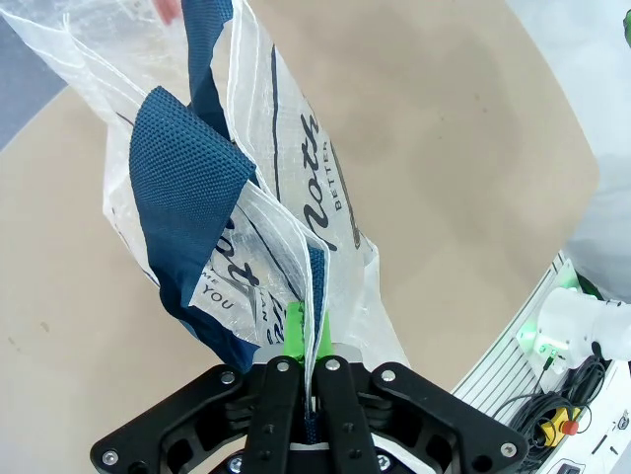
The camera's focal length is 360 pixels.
Input: Along the viewing direction, how far away is the point at (480, 96)?
Output: 43.7cm
Input: If you measured straight from the point at (480, 96) to the point at (159, 146) with a ruler, what would you get?
Output: 47.8cm
Input: What's the depth to the point at (61, 226)?
Output: 31.2cm
Input: Give the depth of the point at (500, 238) relative to the camera.
Output: 44.8cm
